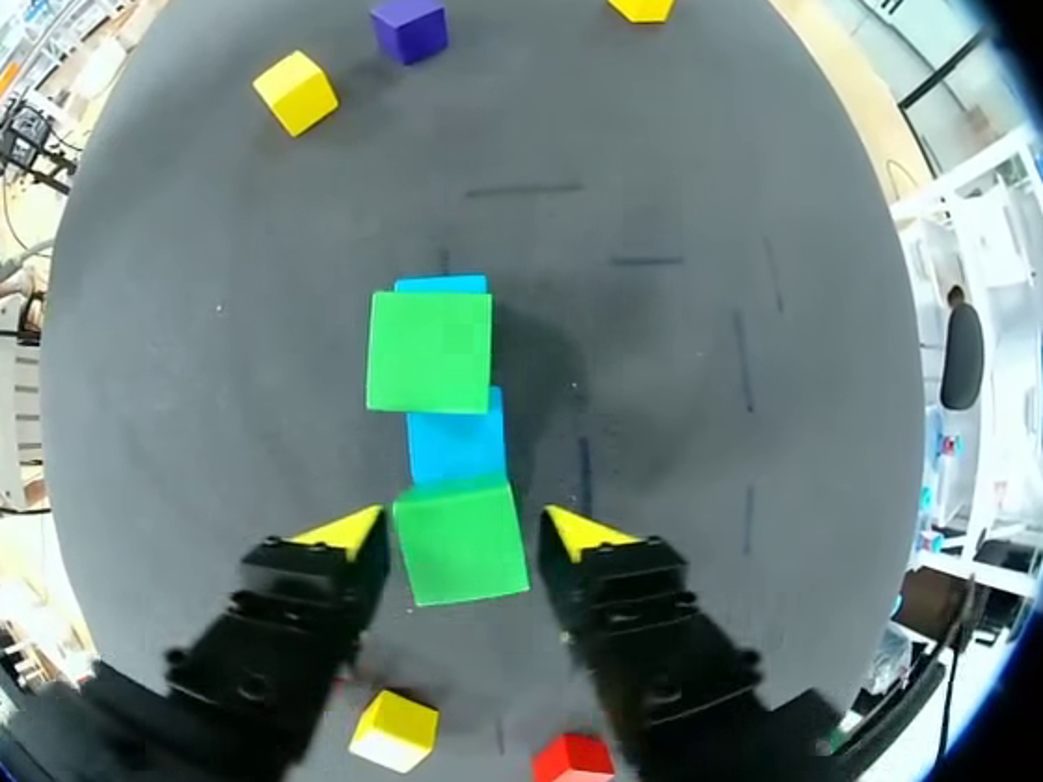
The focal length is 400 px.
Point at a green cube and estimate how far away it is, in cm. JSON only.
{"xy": [431, 337], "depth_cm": 9.4}
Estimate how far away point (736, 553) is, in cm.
14.3
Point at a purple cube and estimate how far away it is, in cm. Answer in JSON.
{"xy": [405, 38], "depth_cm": 14.5}
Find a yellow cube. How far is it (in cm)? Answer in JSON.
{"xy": [298, 94], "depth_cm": 14.0}
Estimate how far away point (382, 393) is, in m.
0.094
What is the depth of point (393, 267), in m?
0.156
